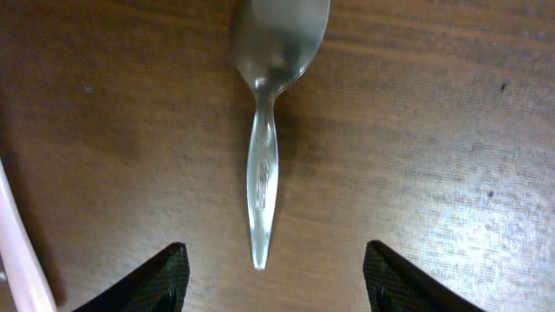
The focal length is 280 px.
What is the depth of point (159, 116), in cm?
10.7
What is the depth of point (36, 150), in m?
0.118
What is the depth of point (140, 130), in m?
0.110
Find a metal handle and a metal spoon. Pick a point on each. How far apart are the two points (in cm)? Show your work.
Metal handle: at (263, 150), depth ~ 10.2 cm
Metal spoon: at (278, 26), depth ~ 8.0 cm
Gap in the image plane ~ 3.5 cm
Depth gap = 10.2 - 8.0 = 2.2 cm
Total distance = sqrt(gap in the image plane**2 + depth gap**2) = sqrt(3.5**2 + 2.2**2) = 4.1 cm
